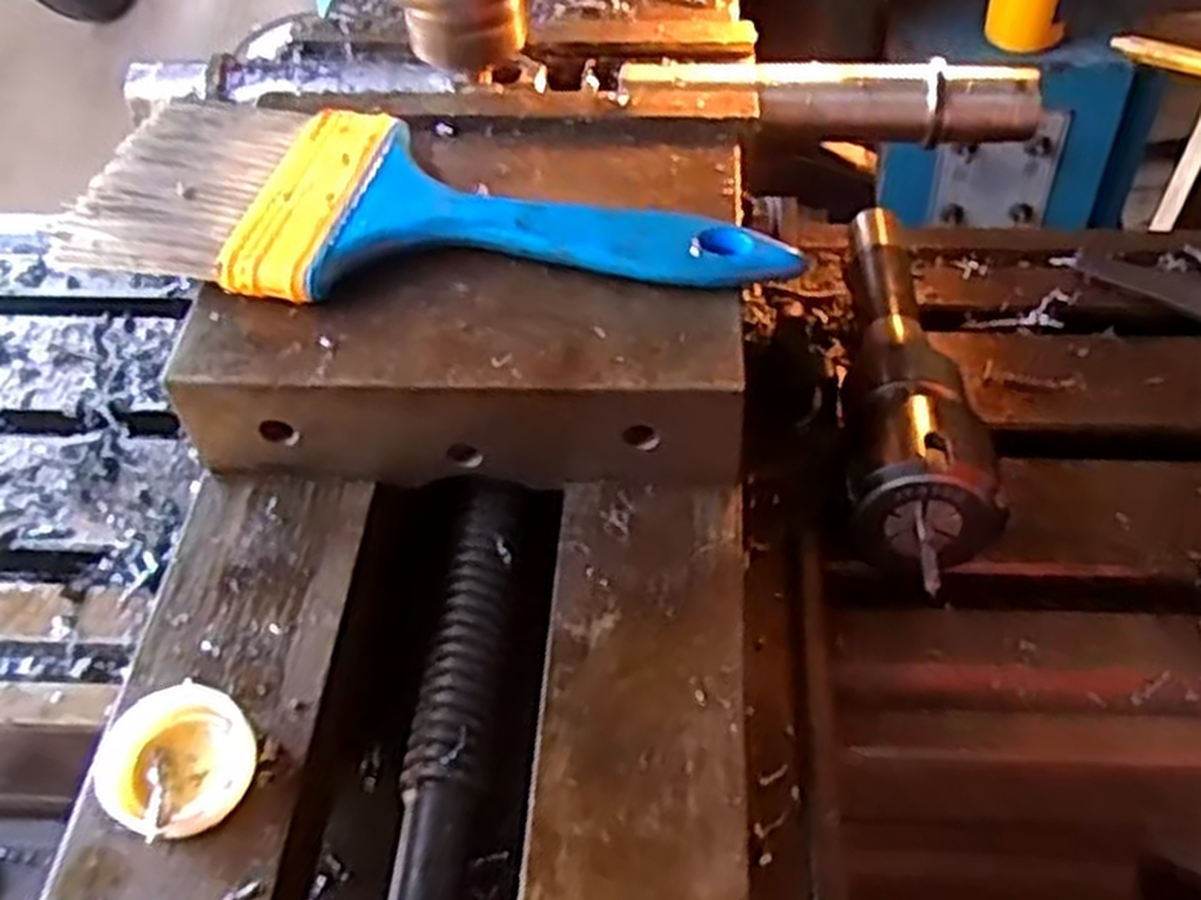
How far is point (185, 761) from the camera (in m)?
0.240
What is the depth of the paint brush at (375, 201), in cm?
31.0
